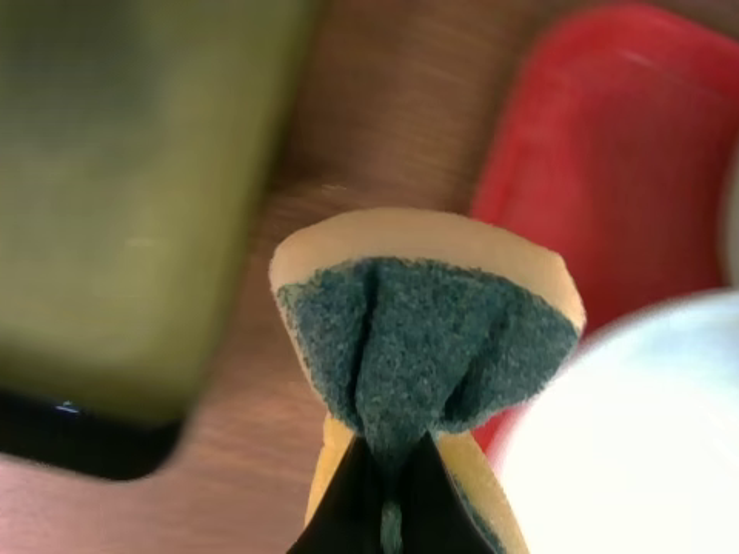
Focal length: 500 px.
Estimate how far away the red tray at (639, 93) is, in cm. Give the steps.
Actual size ≈ 11.3 cm
Edges: (499, 128), (718, 203)
Size in pixels = √((718 - 499)² + (203 - 128)²) = 231 px
Distance from the camera = focal length · actual size / size in pixels = 500 · 11.3 / 231 = 24.5 cm
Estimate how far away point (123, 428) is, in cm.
21.2
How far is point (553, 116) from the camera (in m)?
0.225
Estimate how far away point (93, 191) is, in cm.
20.6
